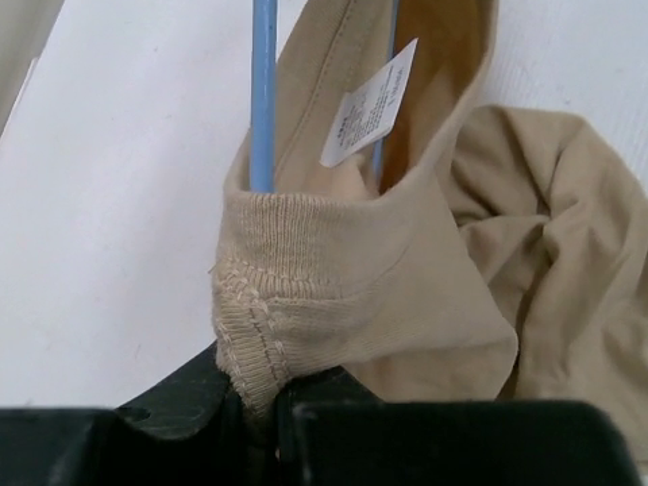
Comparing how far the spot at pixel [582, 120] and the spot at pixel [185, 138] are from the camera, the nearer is the spot at pixel [582, 120].
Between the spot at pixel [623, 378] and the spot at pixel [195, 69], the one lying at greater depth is the spot at pixel [195, 69].
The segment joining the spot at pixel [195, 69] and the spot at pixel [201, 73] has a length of 1.0 centimetres.
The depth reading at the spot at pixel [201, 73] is 46.3 centimetres.
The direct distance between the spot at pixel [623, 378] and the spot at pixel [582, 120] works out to 15.4 centimetres.
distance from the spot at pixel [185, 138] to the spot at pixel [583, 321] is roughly 33.2 centimetres
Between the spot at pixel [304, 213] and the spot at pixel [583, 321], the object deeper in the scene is the spot at pixel [583, 321].
